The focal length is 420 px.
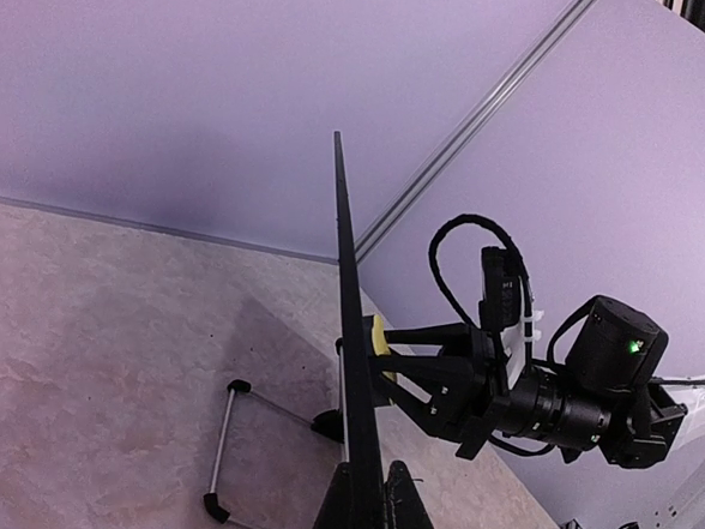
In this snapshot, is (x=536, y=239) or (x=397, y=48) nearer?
(x=397, y=48)

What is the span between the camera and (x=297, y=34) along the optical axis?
1.492 ft

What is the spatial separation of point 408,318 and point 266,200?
41.6 cm

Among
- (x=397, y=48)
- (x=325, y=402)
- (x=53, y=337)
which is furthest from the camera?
(x=397, y=48)

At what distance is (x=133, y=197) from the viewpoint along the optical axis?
48.2 cm

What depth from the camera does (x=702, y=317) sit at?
57.2cm

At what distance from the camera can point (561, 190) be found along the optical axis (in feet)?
2.44

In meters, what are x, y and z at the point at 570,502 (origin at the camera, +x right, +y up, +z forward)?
(0.421, -0.463, 0.659)

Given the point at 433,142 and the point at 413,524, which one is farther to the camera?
the point at 433,142

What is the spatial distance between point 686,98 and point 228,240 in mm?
899

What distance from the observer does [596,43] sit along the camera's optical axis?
0.71 meters

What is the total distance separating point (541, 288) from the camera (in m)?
0.76

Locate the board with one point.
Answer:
[347,328]

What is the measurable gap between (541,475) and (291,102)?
790 mm

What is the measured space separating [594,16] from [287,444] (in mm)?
993

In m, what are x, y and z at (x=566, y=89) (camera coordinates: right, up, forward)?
(0.440, 0.364, 0.748)

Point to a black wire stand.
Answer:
[227,449]

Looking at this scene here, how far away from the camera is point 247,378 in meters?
0.43

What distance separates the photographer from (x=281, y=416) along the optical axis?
1.360ft
